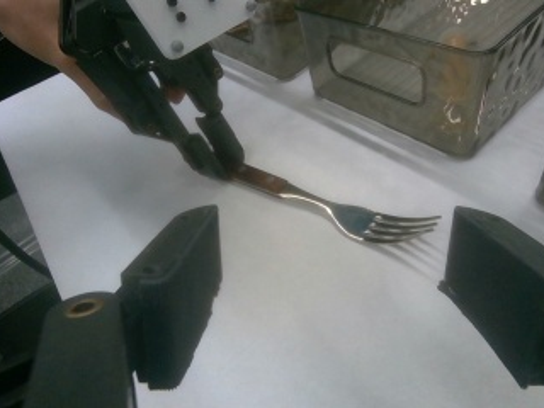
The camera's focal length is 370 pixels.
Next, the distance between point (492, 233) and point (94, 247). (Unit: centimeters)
Approximately 26.0 centimeters.

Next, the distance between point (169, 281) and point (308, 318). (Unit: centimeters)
Approximately 14.0 centimeters.

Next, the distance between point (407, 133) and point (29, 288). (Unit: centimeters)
Approximately 124.9 centimeters.

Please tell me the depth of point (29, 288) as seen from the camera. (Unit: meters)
About 1.154 meters.

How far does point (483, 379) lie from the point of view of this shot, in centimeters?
It's roughly 15.4 centimeters from the lens.

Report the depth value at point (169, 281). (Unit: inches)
About 2.7 inches from the camera.

